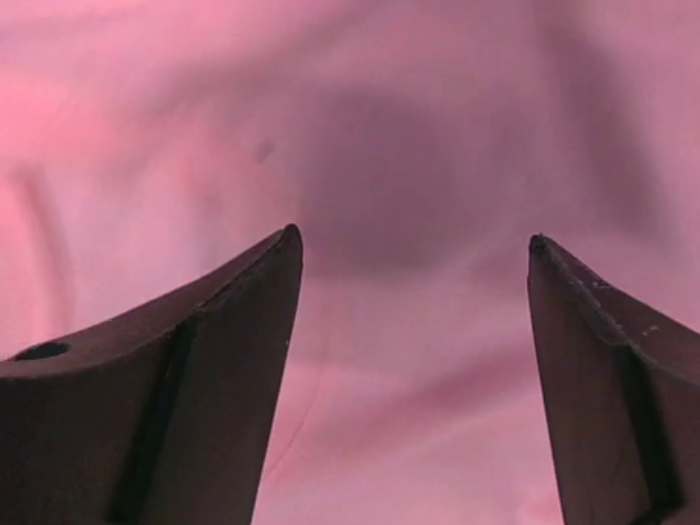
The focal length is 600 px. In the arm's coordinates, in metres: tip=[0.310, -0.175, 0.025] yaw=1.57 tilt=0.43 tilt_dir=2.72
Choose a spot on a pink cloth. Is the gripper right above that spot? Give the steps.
Pink cloth: at (431, 34)
Going straight down, the gripper lands at: (405, 210)
Offset right in the picture ≈ 0.007 m
Offset up in the picture ≈ 0.048 m
Picture right, in the arm's axes = (cos(yaw), sin(yaw)) = (cos(1.57), sin(1.57)) = (0.001, 1.000)
Picture up, in the arm's axes = (-sin(yaw), cos(yaw)) = (-1.000, 0.001)
Move = offset right × picture right + offset up × picture up = 0.007 × (0.001, 1.000) + 0.048 × (-1.000, 0.001) = (-0.048, 0.007) m
Target = tip + move = (0.310, -0.175) + (-0.048, 0.007) = (0.262, -0.168) m
Length of the move = √((-0.048)² + 0.007²) = 0.049 m
Lined up (within 0.02 m)? 0.049 ≥ 0.02, so no
